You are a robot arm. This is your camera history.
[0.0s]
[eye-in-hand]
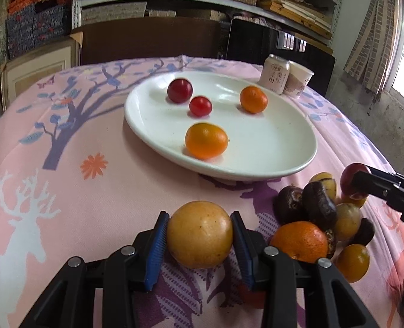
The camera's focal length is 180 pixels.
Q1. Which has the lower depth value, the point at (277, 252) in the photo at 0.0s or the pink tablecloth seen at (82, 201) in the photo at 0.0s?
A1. The point at (277, 252) in the photo at 0.0s.

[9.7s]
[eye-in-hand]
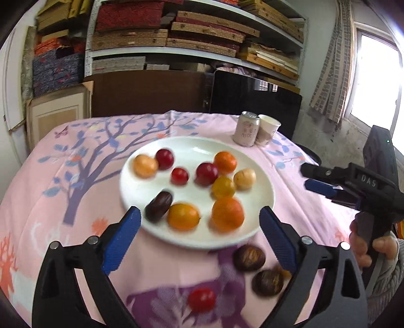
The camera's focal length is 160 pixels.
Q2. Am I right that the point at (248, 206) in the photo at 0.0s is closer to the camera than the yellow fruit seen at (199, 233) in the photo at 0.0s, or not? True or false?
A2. false

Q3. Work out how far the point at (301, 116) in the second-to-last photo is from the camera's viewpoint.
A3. That's 10 inches.

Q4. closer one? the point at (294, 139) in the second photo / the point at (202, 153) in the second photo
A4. The closer one is the point at (202, 153) in the second photo.

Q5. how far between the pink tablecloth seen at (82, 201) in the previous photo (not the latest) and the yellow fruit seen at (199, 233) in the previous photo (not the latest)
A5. That's roughly 4 inches.

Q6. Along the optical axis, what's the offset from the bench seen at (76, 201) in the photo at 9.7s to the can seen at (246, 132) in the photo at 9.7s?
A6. The gap is 9 inches.

